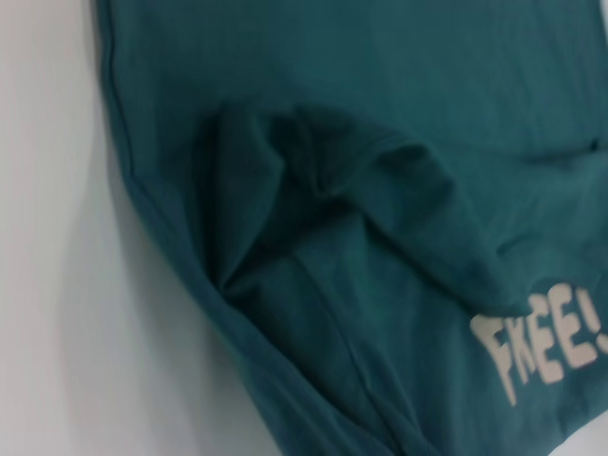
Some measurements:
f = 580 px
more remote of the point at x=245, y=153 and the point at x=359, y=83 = The point at x=359, y=83
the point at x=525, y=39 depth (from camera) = 0.434 m
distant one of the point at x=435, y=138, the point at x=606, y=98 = The point at x=606, y=98
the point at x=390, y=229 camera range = 0.293 m
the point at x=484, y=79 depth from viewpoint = 0.386 m
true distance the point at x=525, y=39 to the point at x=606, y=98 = 0.119 m
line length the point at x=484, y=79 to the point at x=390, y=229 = 0.157 m
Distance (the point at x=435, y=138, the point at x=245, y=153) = 0.150 m
